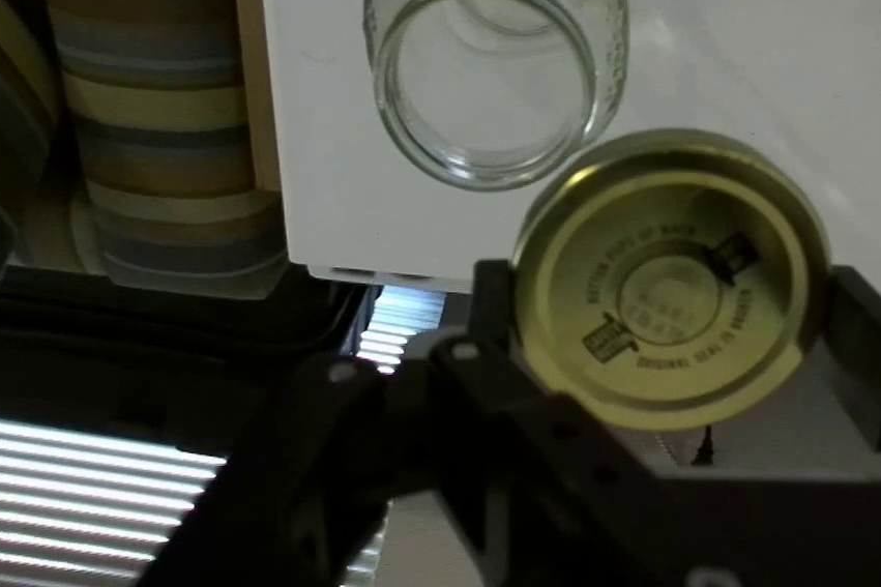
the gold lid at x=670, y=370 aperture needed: 6.2 centimeters
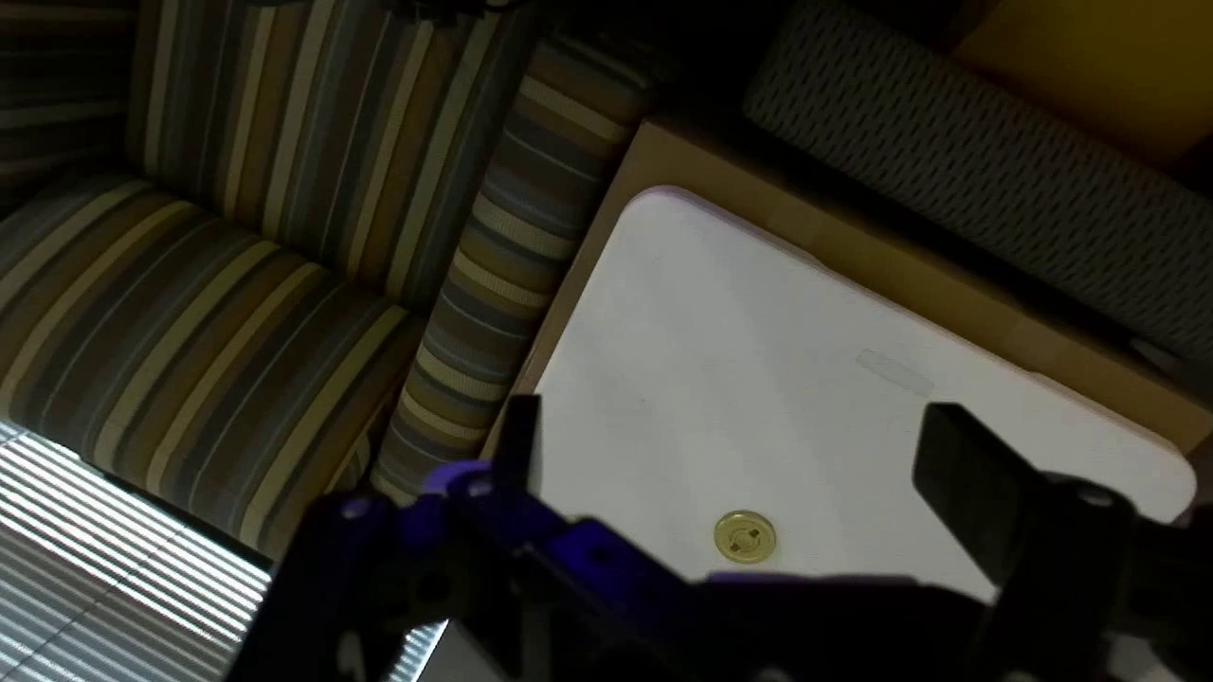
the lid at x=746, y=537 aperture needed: 6.8 centimeters
